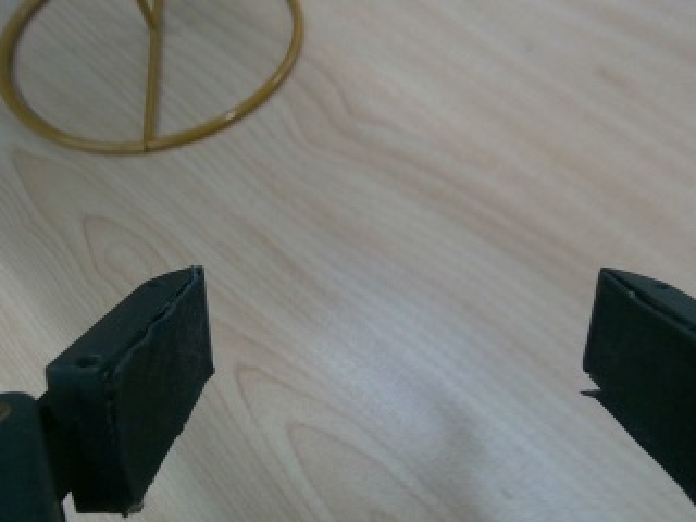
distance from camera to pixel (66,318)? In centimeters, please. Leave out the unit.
18.4
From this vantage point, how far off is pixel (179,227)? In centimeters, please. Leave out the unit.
20.1
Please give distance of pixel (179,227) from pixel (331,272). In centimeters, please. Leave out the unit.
6.9
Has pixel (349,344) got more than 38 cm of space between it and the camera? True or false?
False.
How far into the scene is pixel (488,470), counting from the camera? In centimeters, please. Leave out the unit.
15.6
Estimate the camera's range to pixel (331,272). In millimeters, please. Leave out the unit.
190
